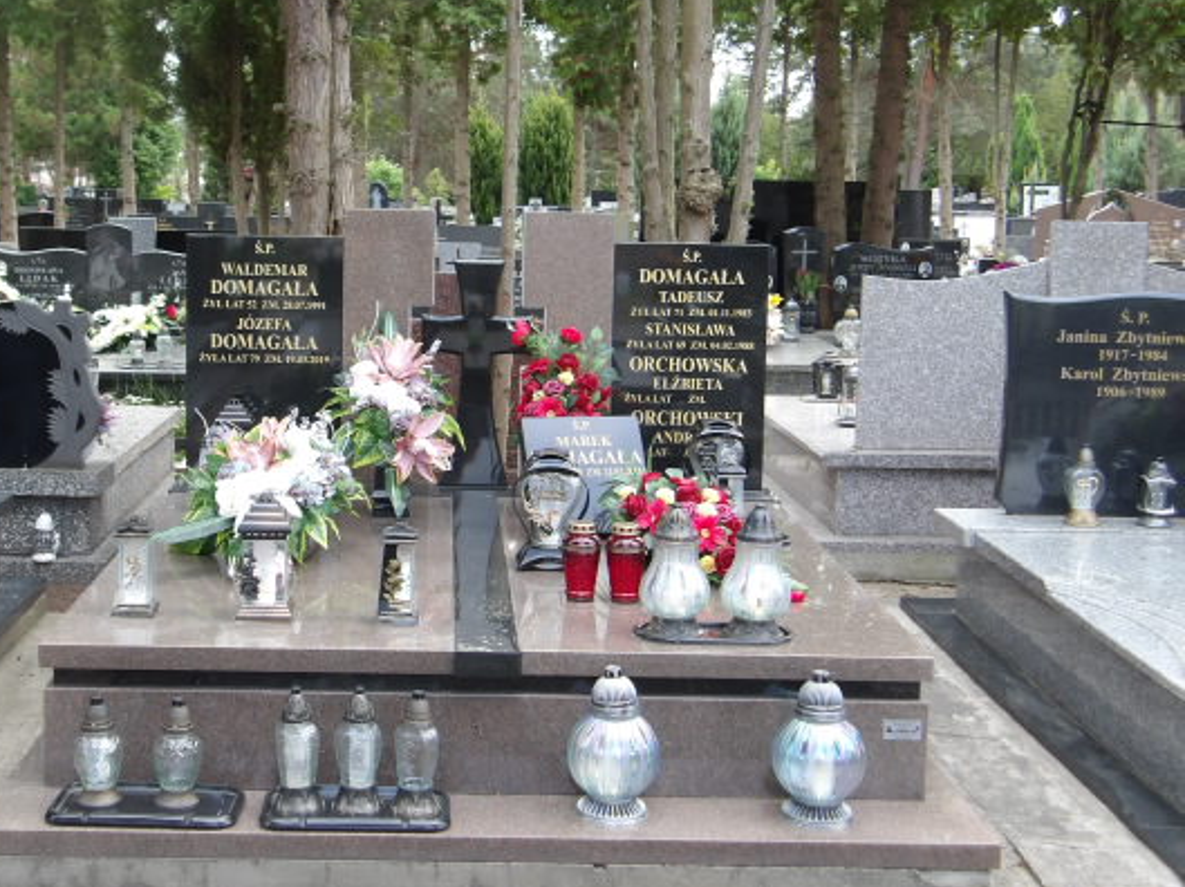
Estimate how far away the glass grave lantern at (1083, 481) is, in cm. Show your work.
Edge pixels: (1084, 445), (1084, 527)
True size ≈ 25.4 cm
Size in pixels = 527 − 445 = 82 px
Focal length ≈ 1740 px
Depth = focal length × true size ÷ size in pixels = 1740 × 25.4 ÷ 82 = 539.0 cm
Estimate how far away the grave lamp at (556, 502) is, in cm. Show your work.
Edge pixels: (551, 448), (551, 570)
True size ≈ 30.3 cm
Size in pixels = 570 − 448 = 122 px
Depth = focal length × true size ÷ size in pixels = 1740 × 30.3 ÷ 122 = 432.1 cm
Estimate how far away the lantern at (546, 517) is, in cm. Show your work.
Edge pixels: (550, 449), (552, 569)
True size ≈ 30.0 cm
Size in pixels = √((552 − 550)² + (569 − 449)²) = 120 px
Depth = focal length × true size ÷ size in pixels = 1740 × 30.0 ÷ 120 = 435.0 cm
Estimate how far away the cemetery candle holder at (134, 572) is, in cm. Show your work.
Edge pixels: (134, 516), (134, 615)
True size ≈ 22.5 cm
Size in pixels = 615 − 516 = 99 px
Depth = focal length × true size ÷ size in pixels = 1740 × 22.5 ÷ 99 = 395.5 cm
